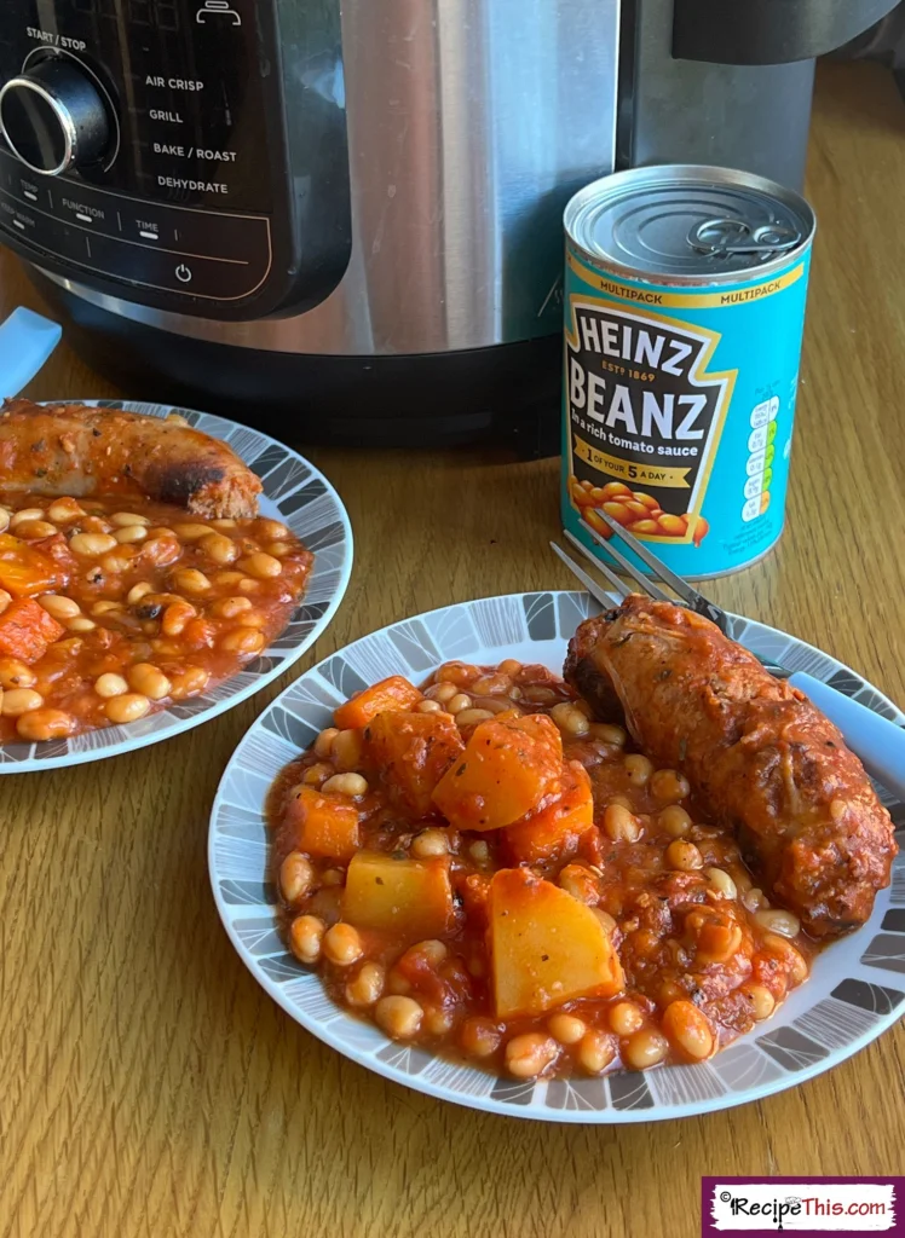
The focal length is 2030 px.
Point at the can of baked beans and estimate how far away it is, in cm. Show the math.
Location: (682, 362)
Opposite edges: (674, 570), (686, 165)
Size in the image = sqrt((686 - 674)**2 + (570 - 165)**2) = 405 px
Actual size ~ 13.0 cm
Depth = focal length * actual size / size in the image = 2030 * 13.0 / 405 = 65.2 cm
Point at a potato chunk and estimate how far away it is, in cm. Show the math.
Location: (546, 947)
Opposite edges: (495, 875), (582, 996)
Size in the image = sqrt((582 - 495)**2 + (996 - 875)**2) = 149 px
Actual size ~ 3.9 cm
Depth = focal length * actual size / size in the image = 2030 * 3.9 / 149 = 53.1 cm
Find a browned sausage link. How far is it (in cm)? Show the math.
Location: (744, 753)
Opposite edges: (605, 614), (875, 891)
Size in the image = sqrt((875 - 605)**2 + (891 - 614)**2) = 387 px
Actual size ~ 10.6 cm
Depth = focal length * actual size / size in the image = 2030 * 10.6 / 387 = 55.6 cm
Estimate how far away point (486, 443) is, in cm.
75.6
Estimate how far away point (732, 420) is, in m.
0.646
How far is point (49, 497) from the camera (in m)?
0.717
